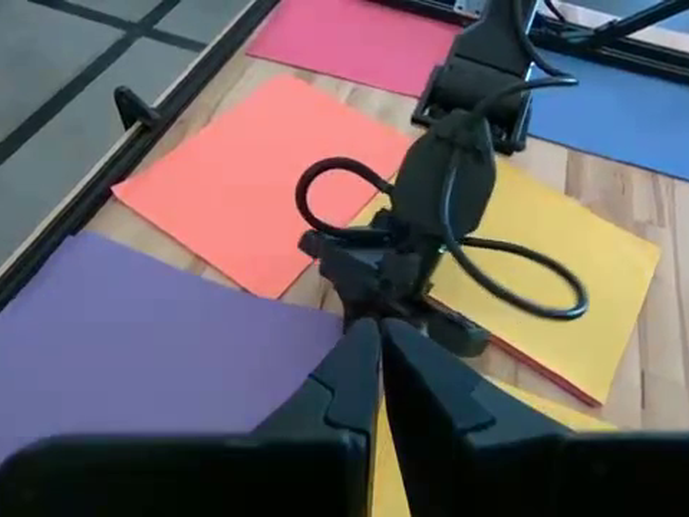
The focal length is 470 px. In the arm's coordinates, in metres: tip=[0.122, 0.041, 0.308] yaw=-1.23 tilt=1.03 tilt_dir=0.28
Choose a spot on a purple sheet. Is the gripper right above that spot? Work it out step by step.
Purple sheet: at (128, 349)
Going straight down, the gripper lands: below the picture
Gap right in the picture ~ -0.177 m
Gap up in the picture ~ 0.148 m
Picture right, in the arm's axes = (cos(yaw), sin(yaw)) = (cos(-1.23), sin(-1.23)) = (0.334, -0.942)
Picture up, in the arm's axes = (-sin(yaw), cos(yaw)) = (0.942, 0.334)
Move = gap right * picture right + gap up * picture up = -0.177 * (0.334, -0.942) + 0.148 * (0.942, 0.334) = (0.080, 0.216) m
New position = tip + move = (0.122, 0.041) + (0.080, 0.216) = (0.202, 0.257) m
Length of the move = sqrt(0.080**2 + 0.216**2) = 0.230 m
Lined up (within 0.02 m)? 0.230 >= 0.02, so no
